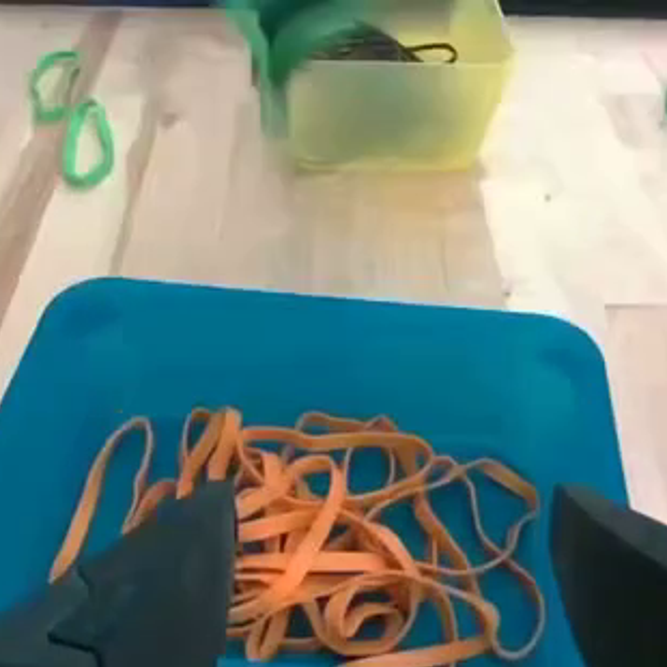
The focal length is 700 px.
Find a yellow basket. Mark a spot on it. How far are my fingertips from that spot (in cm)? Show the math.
Where the fingertips would meet: at (401, 512), depth ≈ 10.9 cm
Yellow basket: at (379, 115), depth ≈ 36.4 cm
Forward = object depth - fingertip depth = 36.4 - 10.9 = 25.5 cm
Right of the fingertips ≈ 1.4 cm
Down from the fingertips ≈ -16.3 cm
Straight-line distance = sqrt(forward^2 + right^2 + down^2) = sqrt(25.5^2 + 1.4^2 + (-16.3)^2) = 30.3 cm
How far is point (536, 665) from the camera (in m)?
0.23
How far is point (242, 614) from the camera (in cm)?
21.3
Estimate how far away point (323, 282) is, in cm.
34.0
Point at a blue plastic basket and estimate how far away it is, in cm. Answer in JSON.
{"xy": [485, 379], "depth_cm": 25.5}
